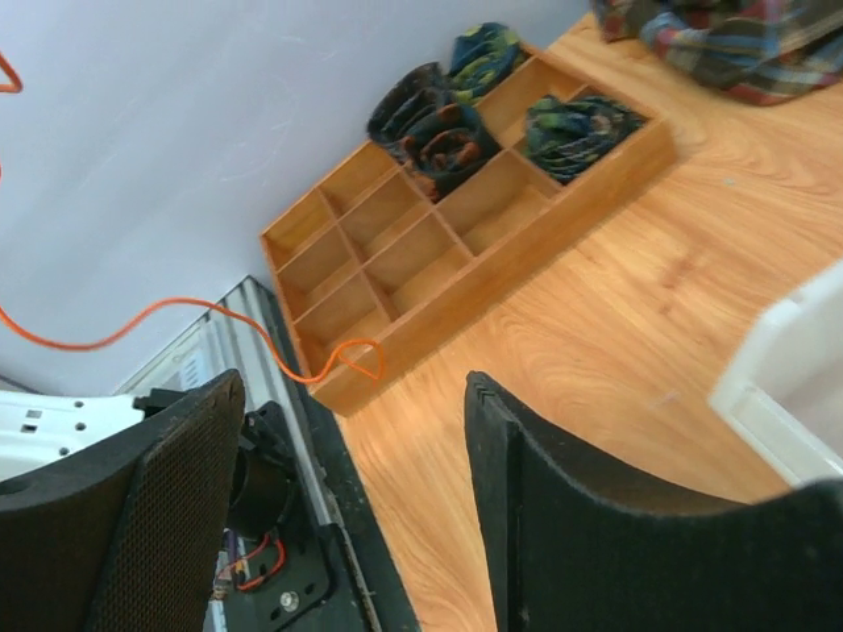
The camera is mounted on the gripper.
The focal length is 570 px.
Does dragging the plaid cloth located at (574, 128) leftward take it away from the middle of the image? Return JSON. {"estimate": "no"}
Within the frame, could more equal-width items be lined up side by side to the left of the white bin located at (827, 394) than to its right? Return JSON. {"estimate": "yes"}
Say someone nudges the white bin located at (827, 394) straight away from the middle of the picture. Would it slide right or left? Return JSON. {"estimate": "right"}
